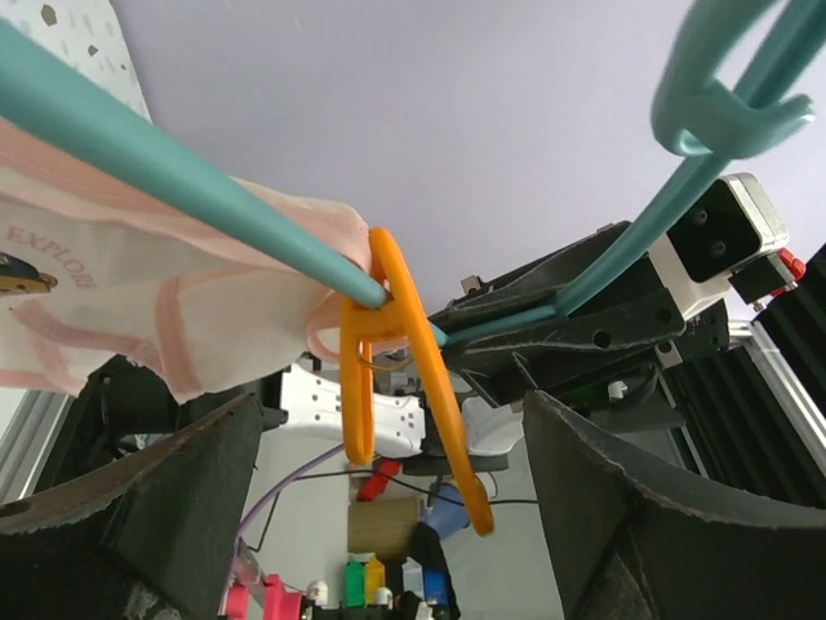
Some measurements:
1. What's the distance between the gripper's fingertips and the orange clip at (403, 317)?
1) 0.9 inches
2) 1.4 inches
2
